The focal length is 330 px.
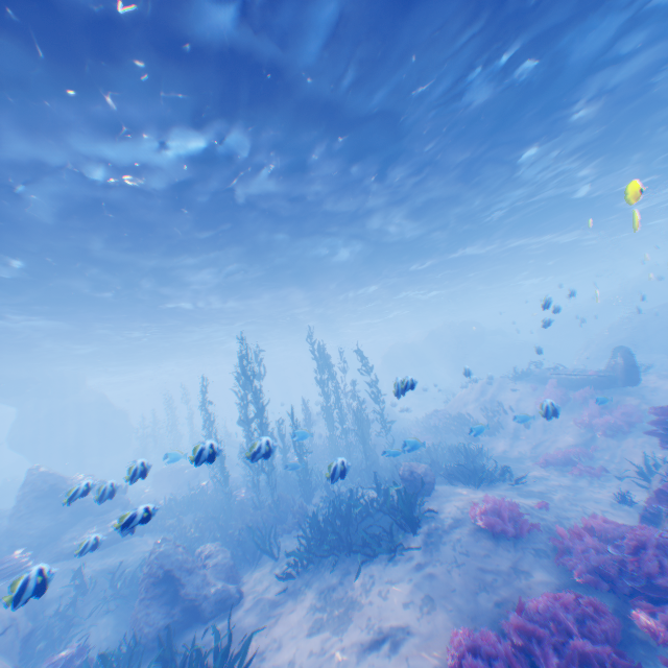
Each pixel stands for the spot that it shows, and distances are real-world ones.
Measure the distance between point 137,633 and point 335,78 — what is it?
15.0 m

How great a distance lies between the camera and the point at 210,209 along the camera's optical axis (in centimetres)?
1238

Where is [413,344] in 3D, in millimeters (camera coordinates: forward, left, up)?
(47062, -11251, -1544)

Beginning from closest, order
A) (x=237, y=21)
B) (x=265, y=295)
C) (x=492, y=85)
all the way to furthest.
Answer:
1. (x=237, y=21)
2. (x=492, y=85)
3. (x=265, y=295)

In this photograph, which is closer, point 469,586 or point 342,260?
point 469,586

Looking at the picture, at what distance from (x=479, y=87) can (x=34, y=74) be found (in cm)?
1056

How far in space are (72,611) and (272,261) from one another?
16.0 m

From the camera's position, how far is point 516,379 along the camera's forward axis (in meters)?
22.2

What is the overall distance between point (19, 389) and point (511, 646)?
40364mm

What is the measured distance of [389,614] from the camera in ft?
23.1

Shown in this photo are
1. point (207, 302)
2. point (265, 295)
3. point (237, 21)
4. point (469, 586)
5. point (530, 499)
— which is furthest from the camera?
point (265, 295)

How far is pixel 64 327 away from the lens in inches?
857

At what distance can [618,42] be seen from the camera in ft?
29.2

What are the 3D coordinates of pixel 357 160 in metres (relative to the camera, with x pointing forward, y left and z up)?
(11.42, -0.80, 5.94)

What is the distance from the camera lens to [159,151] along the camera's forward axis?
9.20m

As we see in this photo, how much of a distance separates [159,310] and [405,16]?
2113 centimetres

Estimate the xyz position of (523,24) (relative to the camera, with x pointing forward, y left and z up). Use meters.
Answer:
(7.82, -4.44, 7.25)

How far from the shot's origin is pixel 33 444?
110 feet

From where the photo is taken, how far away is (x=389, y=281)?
28250 millimetres

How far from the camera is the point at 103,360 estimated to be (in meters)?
34.7

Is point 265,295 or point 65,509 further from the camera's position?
point 265,295

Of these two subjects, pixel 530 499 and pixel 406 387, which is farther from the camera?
pixel 530 499

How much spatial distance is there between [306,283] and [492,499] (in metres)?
18.0
